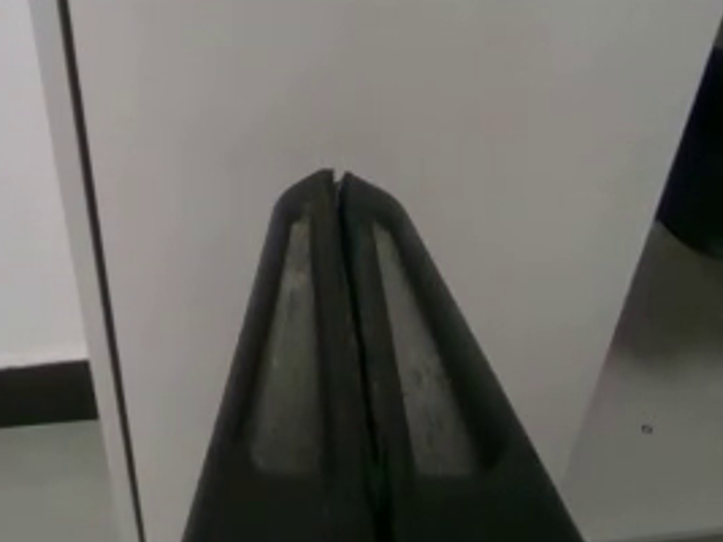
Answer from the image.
Seen from the camera, the spot at 653,508 lies further off than the closed door seen at 404,14 by about 32 centimeters.
The distance from the closed door seen at 404,14 to the spot at 613,71 is 9 centimeters.
The image puts the spot at 350,128 at a depth of 34 centimeters.
distance from the spot at 25,429 to the spot at 653,508 is roughly 54 centimeters
When the spot at 217,20 and the spot at 25,429 are compared by camera distance, the farther is the spot at 25,429.
The depth of the spot at 98,269 is 35 centimeters.
The Euclidean distance from the spot at 217,20 to the spot at 98,269 measures 11 centimeters.
